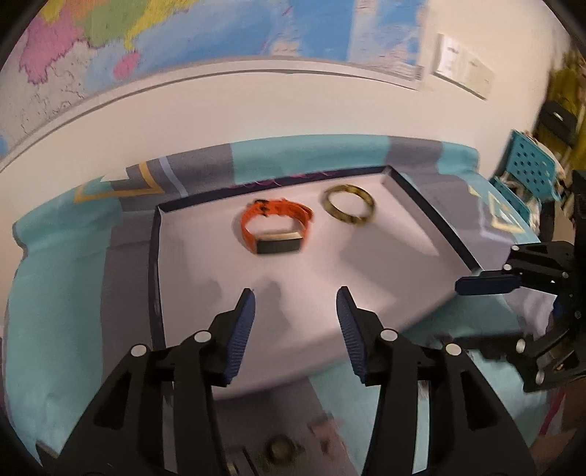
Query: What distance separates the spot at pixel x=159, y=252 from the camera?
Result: 17.9 centimetres
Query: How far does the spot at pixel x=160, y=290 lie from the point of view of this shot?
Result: 15.4 centimetres
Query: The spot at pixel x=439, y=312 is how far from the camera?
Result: 17.8 centimetres
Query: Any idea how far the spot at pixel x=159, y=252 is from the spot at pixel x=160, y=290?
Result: 4.1 centimetres
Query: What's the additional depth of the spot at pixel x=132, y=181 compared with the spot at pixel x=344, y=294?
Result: 11.8 centimetres
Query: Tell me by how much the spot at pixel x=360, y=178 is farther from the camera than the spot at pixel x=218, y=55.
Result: 10.1 centimetres
